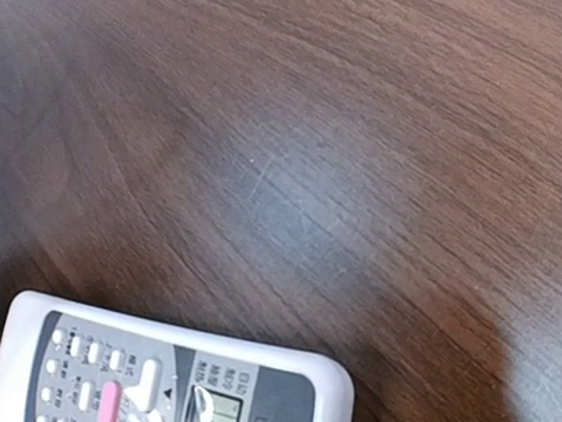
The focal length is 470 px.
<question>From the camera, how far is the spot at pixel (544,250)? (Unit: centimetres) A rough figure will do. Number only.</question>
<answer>10</answer>
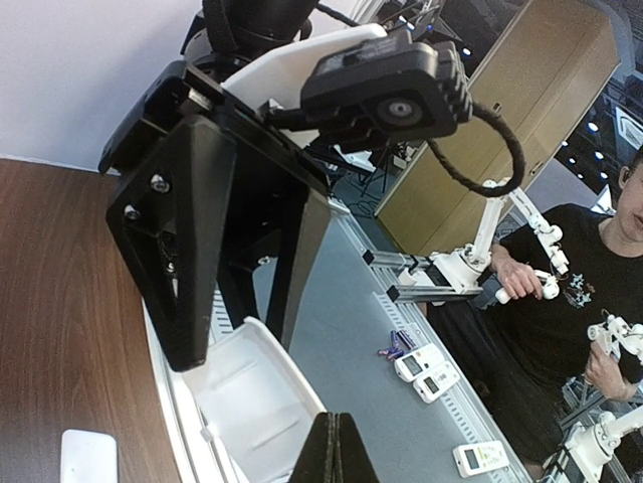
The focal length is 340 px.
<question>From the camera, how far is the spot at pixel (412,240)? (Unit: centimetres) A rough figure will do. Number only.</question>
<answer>286</answer>
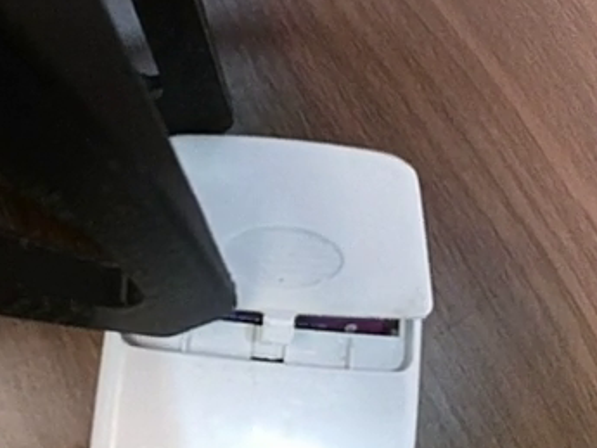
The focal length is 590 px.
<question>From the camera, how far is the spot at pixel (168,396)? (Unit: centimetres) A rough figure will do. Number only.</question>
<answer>9</answer>
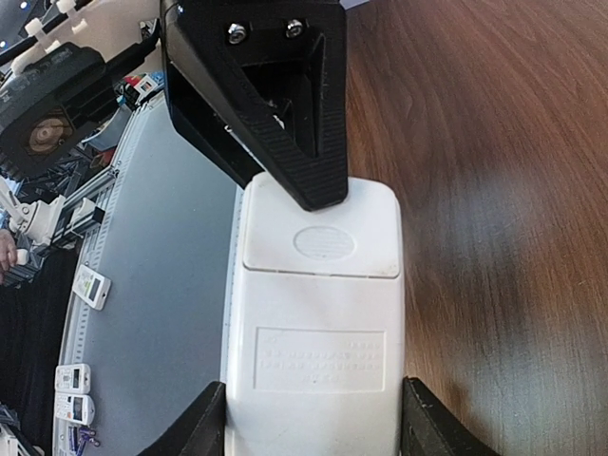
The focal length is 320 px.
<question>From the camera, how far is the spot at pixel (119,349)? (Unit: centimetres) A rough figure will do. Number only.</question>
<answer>38</answer>
